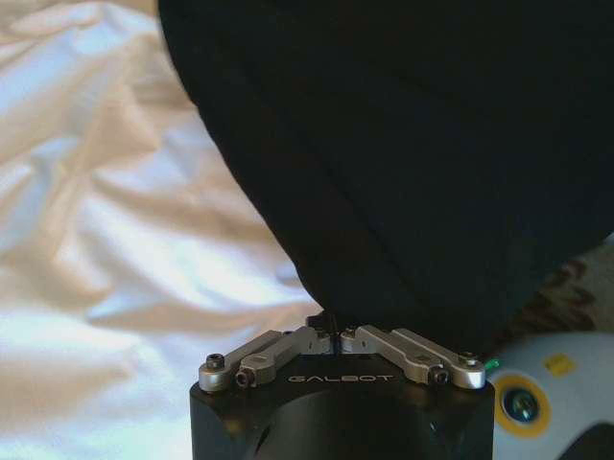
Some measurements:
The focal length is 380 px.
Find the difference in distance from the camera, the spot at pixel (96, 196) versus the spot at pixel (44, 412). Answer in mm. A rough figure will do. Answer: It's 59 mm farther away.
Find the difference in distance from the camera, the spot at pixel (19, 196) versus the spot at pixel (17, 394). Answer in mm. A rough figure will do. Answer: It's 66 mm farther away.
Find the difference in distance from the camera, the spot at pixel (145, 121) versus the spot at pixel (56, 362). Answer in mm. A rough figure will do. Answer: It's 78 mm farther away.
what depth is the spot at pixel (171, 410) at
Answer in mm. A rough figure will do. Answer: Its depth is about 232 mm.
